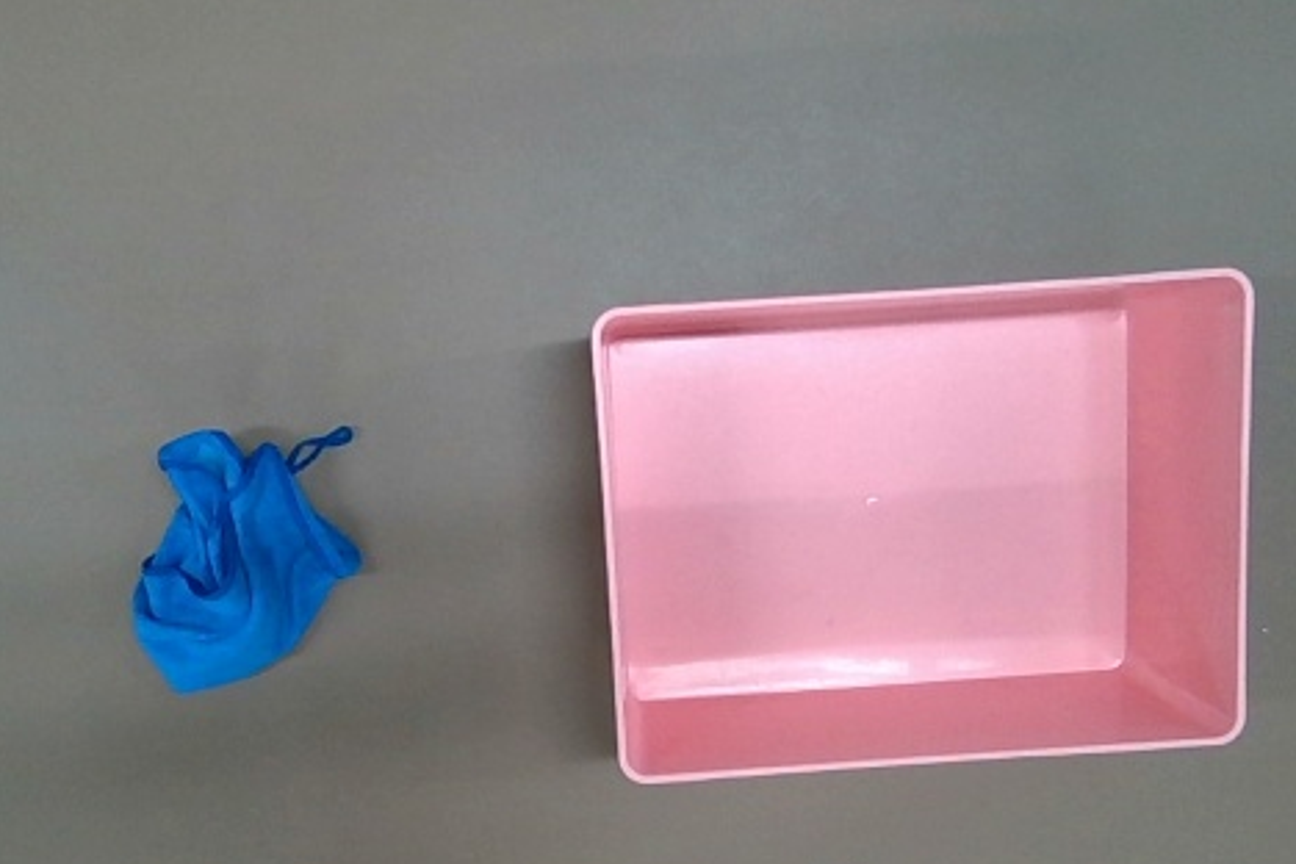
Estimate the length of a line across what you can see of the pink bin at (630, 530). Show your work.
True size: about 33.1 cm
Edge pixels: (607, 547), (1248, 505)
Size in pixels = sqrt((1248 - 607)^2 + (547 - 505)^2) = 642 px
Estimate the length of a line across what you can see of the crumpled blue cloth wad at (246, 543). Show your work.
True size: about 12.9 cm
Edge pixels: (245, 451), (249, 676)
Size in pixels = sqrt((249 - 245)^2 + (676 - 451)^2) = 225 px
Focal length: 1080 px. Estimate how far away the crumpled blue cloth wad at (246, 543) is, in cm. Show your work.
Depth = focal length * true size / size in pixels = 1080 * 12.9 / 225 = 61.9 cm
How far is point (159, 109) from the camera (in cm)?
59.2
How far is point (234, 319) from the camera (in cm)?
60.9
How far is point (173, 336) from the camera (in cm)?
61.1
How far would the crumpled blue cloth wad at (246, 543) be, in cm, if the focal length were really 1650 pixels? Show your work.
Depth = focal length * true size / size in pixels = 1650 * 12.9 / 225 = 94.6 cm
